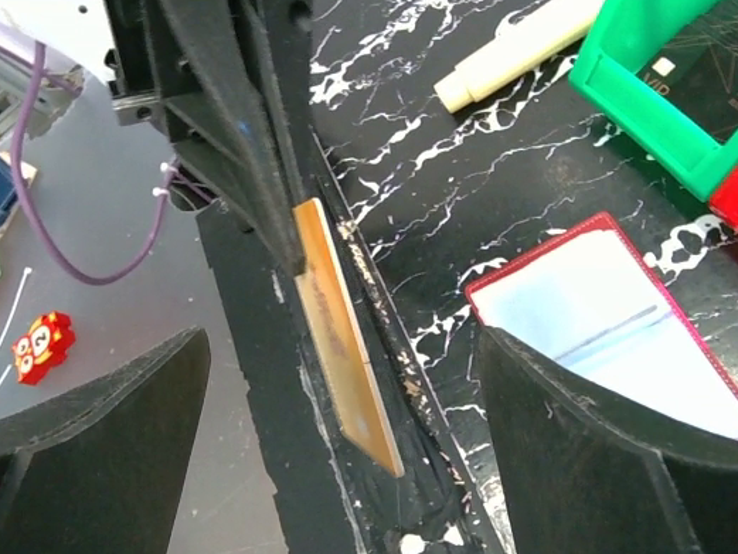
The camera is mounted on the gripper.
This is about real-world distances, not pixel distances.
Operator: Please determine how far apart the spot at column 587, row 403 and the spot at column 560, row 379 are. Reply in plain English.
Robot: My estimate is 1.3 cm.
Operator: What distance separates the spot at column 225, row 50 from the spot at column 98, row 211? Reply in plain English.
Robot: Around 50.9 cm.
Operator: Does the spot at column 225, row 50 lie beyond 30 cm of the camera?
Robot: No.
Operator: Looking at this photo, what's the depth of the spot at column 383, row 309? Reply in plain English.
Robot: I'd estimate 41.1 cm.
